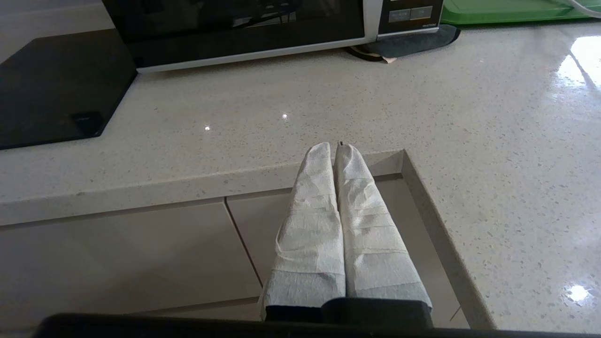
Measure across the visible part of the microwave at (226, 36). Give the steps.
True size ≈ 40.9 cm
Edges: (120, 36), (395, 36)
Apparent size = 395 − 120 = 275 px
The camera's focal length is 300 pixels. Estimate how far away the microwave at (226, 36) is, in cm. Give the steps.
Depth = focal length × true size ÷ apparent size = 300 × 40.9 ÷ 275 = 44.6 cm
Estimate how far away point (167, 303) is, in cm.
50.0
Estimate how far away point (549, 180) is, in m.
0.283
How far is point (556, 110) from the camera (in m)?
0.351
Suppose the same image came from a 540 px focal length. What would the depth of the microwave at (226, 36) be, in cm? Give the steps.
Depth = focal length × true size ÷ apparent size = 540 × 40.9 ÷ 275 = 80.3 cm
